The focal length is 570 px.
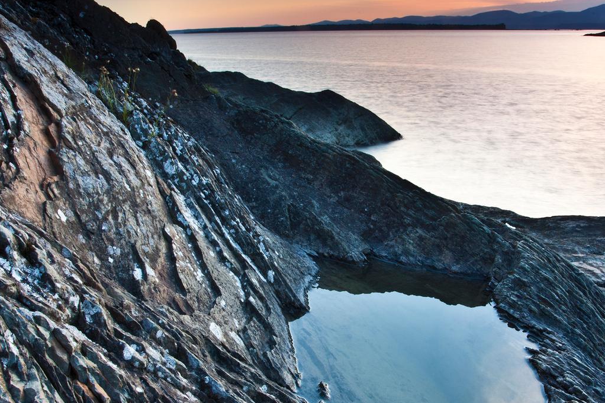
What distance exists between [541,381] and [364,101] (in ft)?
153

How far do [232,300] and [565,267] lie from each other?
9.09m

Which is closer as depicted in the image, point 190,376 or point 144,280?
point 190,376

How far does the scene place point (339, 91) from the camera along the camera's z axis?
2374 inches

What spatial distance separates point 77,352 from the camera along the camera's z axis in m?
4.63

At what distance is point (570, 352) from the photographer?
1071cm

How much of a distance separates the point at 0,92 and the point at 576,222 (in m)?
18.6

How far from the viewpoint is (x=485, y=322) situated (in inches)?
475

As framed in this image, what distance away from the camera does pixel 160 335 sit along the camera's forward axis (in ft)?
20.6

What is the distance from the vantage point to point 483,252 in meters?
14.5

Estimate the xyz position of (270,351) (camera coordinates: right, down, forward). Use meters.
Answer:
(-0.53, 2.52, 9.40)

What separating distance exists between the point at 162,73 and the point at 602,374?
45.7ft

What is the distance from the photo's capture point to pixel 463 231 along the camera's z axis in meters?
15.0

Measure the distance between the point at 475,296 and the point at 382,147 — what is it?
25876mm

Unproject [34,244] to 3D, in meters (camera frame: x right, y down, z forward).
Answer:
(-2.48, 0.42, 5.42)

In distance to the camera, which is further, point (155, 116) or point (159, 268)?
point (155, 116)

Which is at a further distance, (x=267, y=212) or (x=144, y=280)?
(x=267, y=212)

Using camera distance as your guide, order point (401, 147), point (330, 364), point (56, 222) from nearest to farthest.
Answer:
point (56, 222) → point (330, 364) → point (401, 147)

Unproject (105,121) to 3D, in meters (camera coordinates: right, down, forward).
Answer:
(-3.22, -1.28, 9.78)

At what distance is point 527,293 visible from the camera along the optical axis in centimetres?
1286

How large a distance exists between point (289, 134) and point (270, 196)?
7.96 ft

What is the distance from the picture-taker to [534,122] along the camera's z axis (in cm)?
4809

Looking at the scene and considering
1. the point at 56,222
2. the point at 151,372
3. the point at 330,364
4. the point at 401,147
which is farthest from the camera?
the point at 401,147
